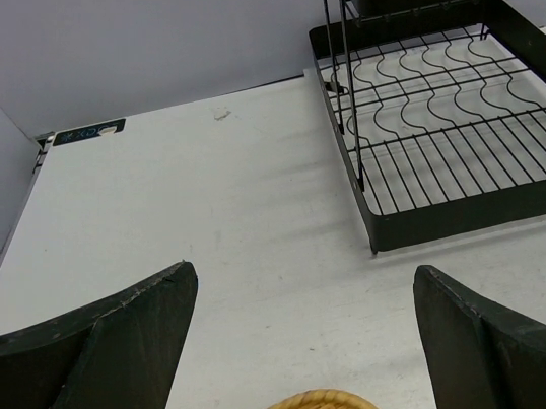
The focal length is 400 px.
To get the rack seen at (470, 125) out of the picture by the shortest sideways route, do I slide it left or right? right
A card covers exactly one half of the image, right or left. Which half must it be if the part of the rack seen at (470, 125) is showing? left
